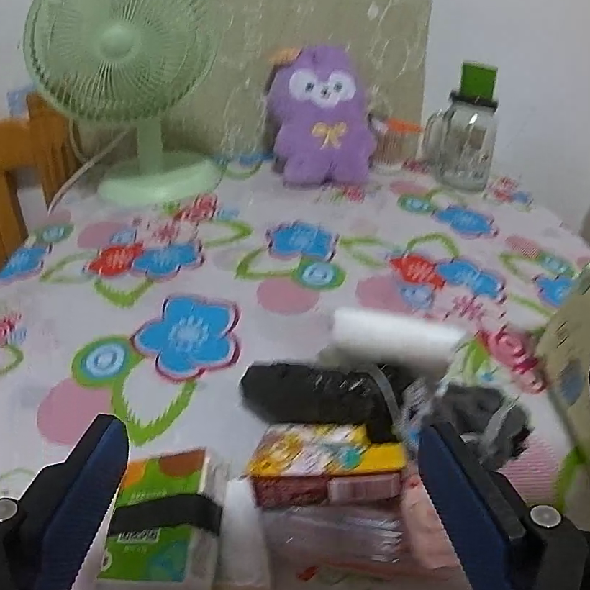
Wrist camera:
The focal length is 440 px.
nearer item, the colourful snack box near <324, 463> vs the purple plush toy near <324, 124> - the colourful snack box
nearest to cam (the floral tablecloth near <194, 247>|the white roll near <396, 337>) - the white roll
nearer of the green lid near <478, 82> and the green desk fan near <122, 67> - the green desk fan
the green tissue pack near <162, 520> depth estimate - 17.9 centimeters
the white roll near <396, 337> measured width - 2.4 centimeters
